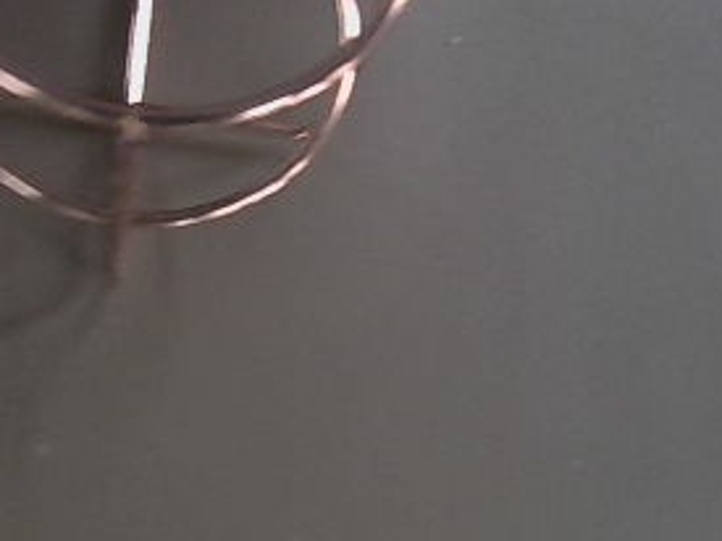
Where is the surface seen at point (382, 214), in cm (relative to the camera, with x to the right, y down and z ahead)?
(0.6, -1.7, 36.1)

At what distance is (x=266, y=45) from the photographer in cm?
36.6

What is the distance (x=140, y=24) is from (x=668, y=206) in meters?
0.165

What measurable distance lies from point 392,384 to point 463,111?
8.4cm

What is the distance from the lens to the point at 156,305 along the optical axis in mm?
353

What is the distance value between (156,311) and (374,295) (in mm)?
64

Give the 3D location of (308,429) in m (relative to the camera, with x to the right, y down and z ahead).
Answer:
(-0.015, 0.046, 0.351)

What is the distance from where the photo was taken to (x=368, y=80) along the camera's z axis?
1.199 ft

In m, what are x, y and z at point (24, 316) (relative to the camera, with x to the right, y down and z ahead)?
(-0.096, 0.013, 0.346)

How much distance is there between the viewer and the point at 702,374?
361mm

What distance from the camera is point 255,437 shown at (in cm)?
35.0

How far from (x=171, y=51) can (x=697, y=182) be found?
0.529 ft

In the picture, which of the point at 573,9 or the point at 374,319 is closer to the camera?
the point at 374,319

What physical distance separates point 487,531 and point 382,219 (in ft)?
0.314

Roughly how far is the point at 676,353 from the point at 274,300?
4.67 inches

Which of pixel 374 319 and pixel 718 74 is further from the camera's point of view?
pixel 718 74

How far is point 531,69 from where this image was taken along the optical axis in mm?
373

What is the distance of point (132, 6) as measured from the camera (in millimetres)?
363

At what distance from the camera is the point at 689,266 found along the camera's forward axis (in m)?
0.365

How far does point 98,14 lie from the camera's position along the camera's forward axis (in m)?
0.362
